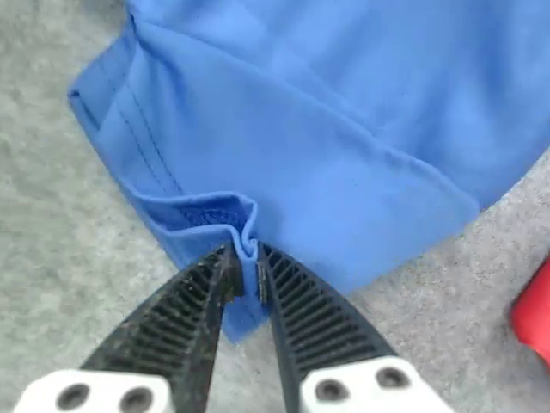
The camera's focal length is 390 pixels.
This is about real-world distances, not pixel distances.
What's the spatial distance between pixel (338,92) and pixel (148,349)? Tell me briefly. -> Close to 112 millimetres.
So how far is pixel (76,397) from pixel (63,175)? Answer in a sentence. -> The distance is about 88 millimetres.
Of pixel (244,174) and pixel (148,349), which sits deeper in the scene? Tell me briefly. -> Pixel (244,174), I'd say.
